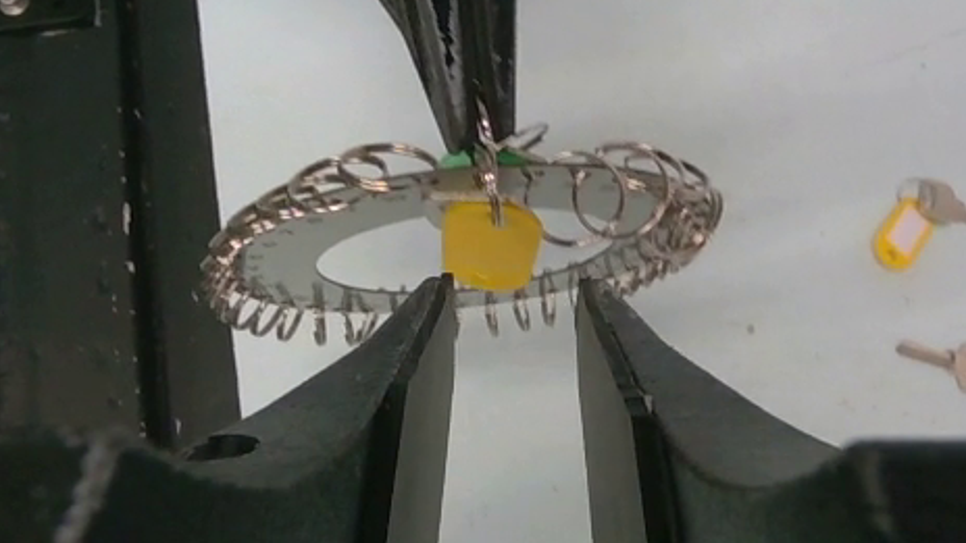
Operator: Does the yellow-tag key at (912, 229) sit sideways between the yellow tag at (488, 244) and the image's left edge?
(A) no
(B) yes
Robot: (A)
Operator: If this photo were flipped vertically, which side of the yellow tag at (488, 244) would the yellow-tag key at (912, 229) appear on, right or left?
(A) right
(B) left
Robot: (A)
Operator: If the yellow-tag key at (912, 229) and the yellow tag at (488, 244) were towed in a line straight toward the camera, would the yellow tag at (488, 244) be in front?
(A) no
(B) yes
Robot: (B)
